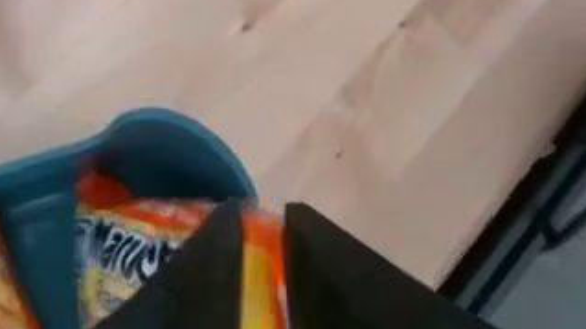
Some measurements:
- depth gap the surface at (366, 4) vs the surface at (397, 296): 20.8 centimeters
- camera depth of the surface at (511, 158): 30.7 centimeters
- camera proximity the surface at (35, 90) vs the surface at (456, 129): the surface at (35, 90)
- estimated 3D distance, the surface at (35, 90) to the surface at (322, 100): 12.5 centimeters
